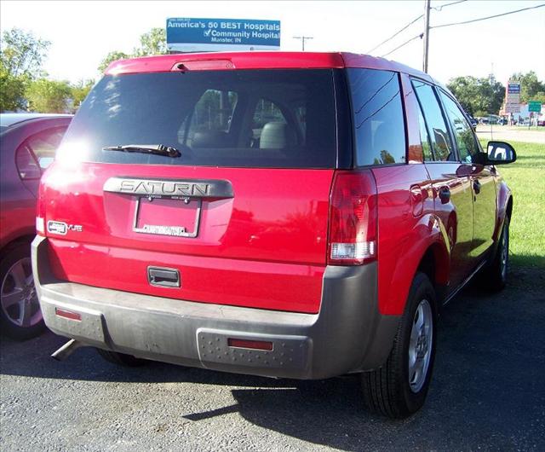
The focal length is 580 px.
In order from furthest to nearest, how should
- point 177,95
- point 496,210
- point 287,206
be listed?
point 496,210 → point 177,95 → point 287,206

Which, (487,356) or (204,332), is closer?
(204,332)

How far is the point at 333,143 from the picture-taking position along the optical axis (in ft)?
8.70

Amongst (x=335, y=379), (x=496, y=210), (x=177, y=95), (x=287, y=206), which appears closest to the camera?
(x=287, y=206)

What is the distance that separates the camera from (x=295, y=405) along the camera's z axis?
3.45m

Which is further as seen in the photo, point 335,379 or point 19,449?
point 335,379

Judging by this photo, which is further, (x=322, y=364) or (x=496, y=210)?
(x=496, y=210)

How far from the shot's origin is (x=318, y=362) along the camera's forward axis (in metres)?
2.60

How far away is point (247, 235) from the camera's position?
2.66 metres

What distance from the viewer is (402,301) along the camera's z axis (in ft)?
9.29

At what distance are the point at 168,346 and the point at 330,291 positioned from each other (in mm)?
852

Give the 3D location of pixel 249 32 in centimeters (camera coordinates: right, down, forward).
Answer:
(-116, -989, 2961)

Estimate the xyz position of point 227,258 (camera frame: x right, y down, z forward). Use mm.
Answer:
(-210, 154, 2709)

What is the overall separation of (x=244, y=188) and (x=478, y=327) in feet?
9.70

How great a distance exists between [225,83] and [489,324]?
10.5 feet

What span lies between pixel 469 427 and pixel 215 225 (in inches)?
70.7

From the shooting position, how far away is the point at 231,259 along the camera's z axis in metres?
2.71

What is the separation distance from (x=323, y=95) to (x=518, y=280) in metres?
4.42

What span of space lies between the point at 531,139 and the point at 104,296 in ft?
137

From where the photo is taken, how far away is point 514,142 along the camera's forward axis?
111ft

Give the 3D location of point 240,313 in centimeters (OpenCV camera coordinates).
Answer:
(-15, 41, 268)

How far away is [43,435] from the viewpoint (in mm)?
3146

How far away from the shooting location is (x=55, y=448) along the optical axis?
302cm
